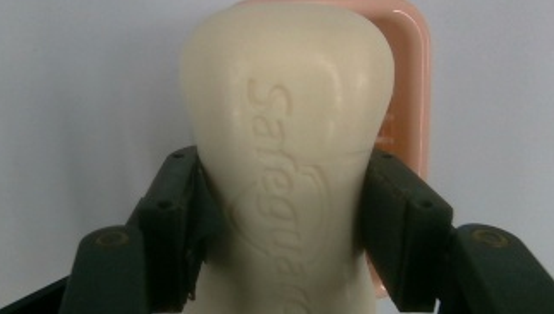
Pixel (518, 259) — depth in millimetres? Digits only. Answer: 67
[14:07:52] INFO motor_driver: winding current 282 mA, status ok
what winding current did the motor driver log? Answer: it logged a winding current of 282 mA.
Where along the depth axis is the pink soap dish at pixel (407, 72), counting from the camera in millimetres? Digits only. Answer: 158
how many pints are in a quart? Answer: two pints
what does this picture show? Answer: a robot gripper's dark fingers are on either side of a cream safeguard soap bar, with a pink dish behind it.
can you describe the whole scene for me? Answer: a cream bar of soap with raised safeguard lettering sits between two black gripper fingers. a pinkish dish is partly hidden behind it, and the background is a plain pale grey.
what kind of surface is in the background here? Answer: it's a plain, pale grey or whitish surface.
